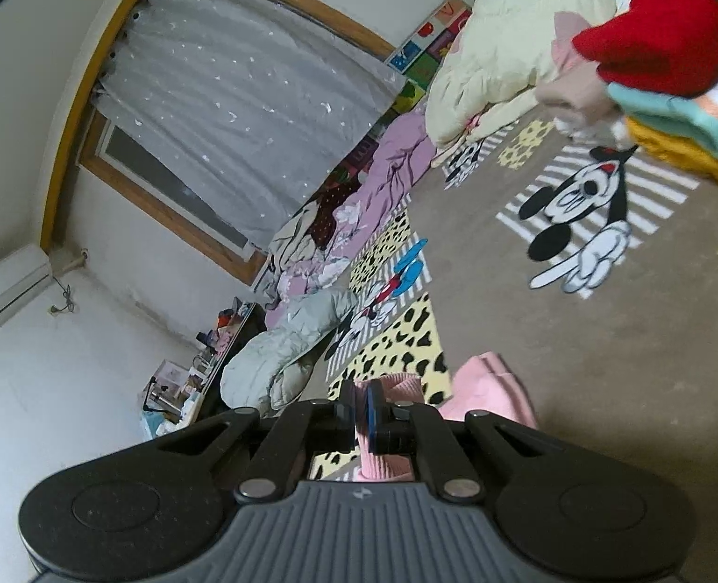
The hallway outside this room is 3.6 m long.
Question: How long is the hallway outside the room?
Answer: The hallway is 3.6 m long.

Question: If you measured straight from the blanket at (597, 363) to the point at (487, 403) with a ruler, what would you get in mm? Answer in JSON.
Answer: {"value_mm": 107}

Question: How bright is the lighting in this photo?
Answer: Fairly dim indoor light

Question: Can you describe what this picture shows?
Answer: A tilted view of a bedroom shows a black gripper over a bed with a cartoon-patterned brown sheet, pink clothing near the jaws, piles of bedding and folded clothes, and a grey curtain over a window.

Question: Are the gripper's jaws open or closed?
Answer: Closed or nearly closed

